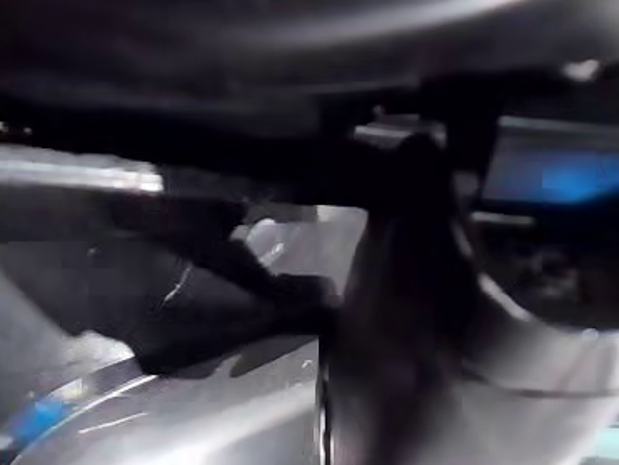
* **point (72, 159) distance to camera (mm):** 61
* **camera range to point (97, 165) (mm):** 62
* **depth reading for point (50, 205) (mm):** 61
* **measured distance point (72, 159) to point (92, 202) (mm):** 6
